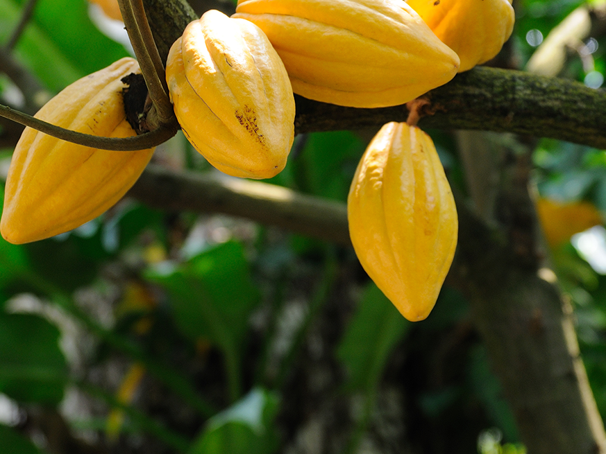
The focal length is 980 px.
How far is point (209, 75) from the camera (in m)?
0.66
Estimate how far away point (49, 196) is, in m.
0.69
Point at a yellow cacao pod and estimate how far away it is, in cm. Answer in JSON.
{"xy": [348, 41], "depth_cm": 68.4}
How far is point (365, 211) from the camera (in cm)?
71.5
